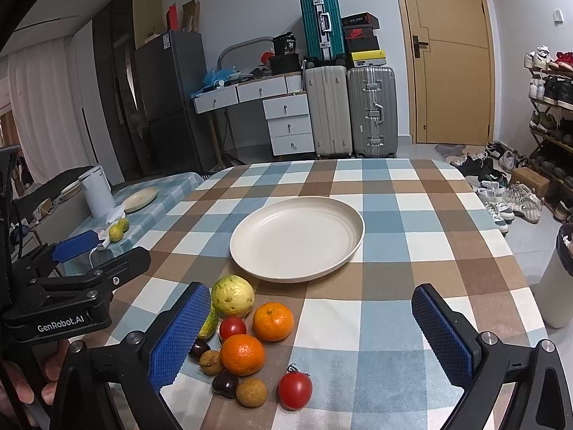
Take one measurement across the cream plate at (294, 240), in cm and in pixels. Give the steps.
Actual size ≈ 19.6 cm
Edges: (232, 256), (364, 223)
Size in pixels = √((364 - 232)² + (256 - 223)²) = 136 px
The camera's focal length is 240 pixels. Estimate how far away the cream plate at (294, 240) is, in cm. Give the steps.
Depth = focal length · actual size / size in pixels = 240 · 19.6 / 136 = 34.6 cm
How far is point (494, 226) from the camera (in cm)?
33.0
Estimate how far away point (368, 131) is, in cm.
171.0
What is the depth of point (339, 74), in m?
1.528
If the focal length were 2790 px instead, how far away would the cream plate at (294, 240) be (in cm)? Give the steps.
Depth = focal length · actual size / size in pixels = 2790 · 19.6 / 136 = 402.1 cm
